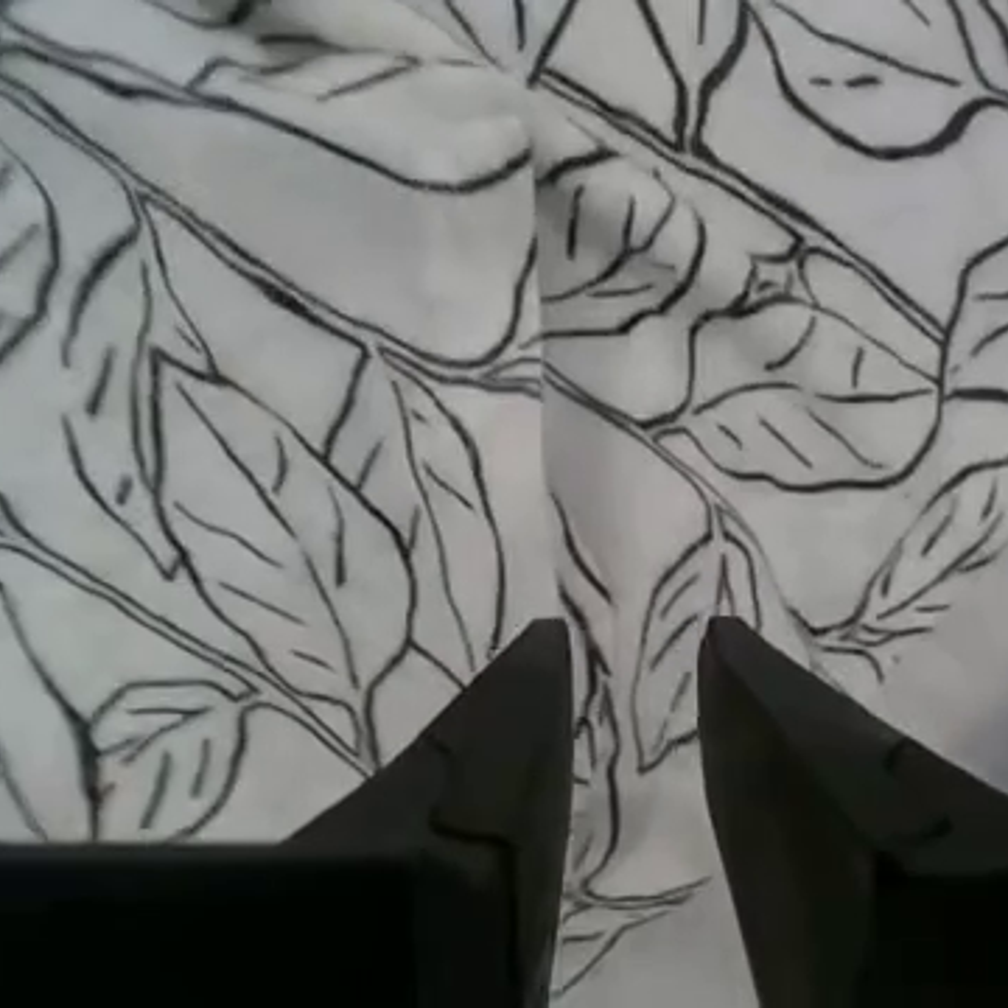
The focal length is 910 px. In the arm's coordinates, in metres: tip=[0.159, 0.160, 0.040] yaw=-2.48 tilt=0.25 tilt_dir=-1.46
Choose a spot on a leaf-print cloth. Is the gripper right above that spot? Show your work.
Leaf-print cloth: at (250, 345)
Going straight down, the gripper lands at: (575, 585)
Error right in the image: about -0.050 m
Error up in the image: about 0.038 m
Image right, in the arm's axes = (cos(yaw), sin(yaw)) = (cos(-2.48), sin(-2.48)) = (-0.789, -0.614)
Image up, in the arm's axes = (-sin(yaw), cos(yaw)) = (0.614, -0.789)
Move = error right * image right + error up * image up = -0.050 * (-0.789, -0.614) + 0.038 * (0.614, -0.789) = (0.063, 0.001) m
Goal = tip + move = (0.159, 0.160) + (0.063, 0.001) = (0.222, 0.161) m
Length of the move = sqrt(0.063^2 + 0.001^2) = 0.063 m
Lined up (within 0.02 m)? 0.063 >= 0.02, so no
